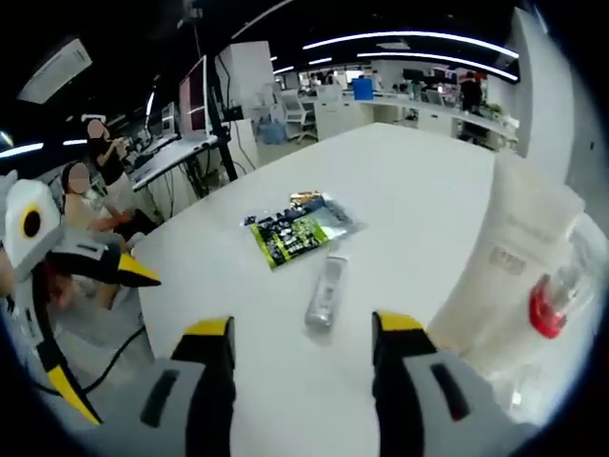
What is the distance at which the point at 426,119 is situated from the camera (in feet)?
5.196

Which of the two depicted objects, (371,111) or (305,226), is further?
(371,111)

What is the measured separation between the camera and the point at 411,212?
0.310 m

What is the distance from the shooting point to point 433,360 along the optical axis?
5.1 centimetres

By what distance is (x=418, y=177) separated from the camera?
403 mm

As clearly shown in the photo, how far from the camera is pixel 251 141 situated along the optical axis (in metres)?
1.971

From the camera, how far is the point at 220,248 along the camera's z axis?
1.034 feet

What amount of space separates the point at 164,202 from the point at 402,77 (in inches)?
212.03

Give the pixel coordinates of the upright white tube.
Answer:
(509,262)

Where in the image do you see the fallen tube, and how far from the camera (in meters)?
[324,292], 0.193 meters

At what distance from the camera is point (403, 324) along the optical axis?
8.3cm

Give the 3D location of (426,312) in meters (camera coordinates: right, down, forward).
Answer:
(0.138, 0.095, 0.175)

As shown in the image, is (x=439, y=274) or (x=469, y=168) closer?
(x=439, y=274)

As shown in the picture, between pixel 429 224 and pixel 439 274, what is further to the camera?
pixel 429 224

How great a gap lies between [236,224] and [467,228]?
420mm

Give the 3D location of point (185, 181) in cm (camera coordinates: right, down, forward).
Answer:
(-99.2, -38.5, 144.6)

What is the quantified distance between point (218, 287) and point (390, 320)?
23.3 centimetres

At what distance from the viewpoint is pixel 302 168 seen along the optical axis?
52.1 centimetres

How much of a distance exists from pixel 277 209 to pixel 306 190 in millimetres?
82
